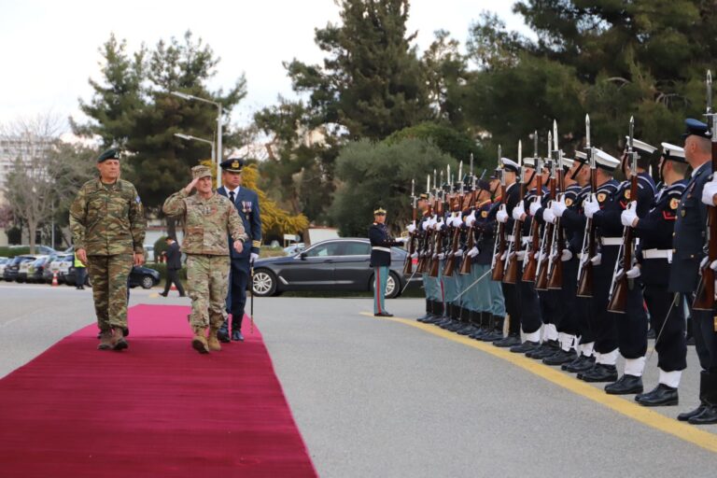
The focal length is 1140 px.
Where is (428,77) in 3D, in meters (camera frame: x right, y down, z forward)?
(4.10, -9.49, 67.12)

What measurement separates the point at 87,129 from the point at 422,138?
24080 mm

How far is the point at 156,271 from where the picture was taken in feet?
136

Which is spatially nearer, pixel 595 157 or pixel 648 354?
pixel 595 157

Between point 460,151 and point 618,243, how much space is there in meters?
47.0

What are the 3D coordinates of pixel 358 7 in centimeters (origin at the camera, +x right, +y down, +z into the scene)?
(-3, -1375, 6750)

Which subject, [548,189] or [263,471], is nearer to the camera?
[263,471]

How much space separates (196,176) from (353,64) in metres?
57.4

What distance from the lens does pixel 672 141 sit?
32.3 m

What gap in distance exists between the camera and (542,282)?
434 inches

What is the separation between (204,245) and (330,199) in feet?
207

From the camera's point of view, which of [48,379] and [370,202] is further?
[370,202]

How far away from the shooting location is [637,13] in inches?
1313

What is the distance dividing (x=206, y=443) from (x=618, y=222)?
14.1 feet

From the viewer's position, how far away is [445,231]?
15.9m

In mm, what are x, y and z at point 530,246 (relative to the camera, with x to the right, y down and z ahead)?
(1772, 82, 11711)

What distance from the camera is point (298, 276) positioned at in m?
26.0

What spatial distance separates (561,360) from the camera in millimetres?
11164

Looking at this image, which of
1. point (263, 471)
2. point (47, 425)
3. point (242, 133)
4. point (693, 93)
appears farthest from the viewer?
point (242, 133)

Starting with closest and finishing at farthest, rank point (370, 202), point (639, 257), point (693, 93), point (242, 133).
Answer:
point (639, 257) → point (693, 93) → point (370, 202) → point (242, 133)

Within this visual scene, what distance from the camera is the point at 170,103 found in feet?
216

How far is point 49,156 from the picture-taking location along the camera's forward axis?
72.8 m

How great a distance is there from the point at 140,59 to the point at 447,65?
23111 millimetres
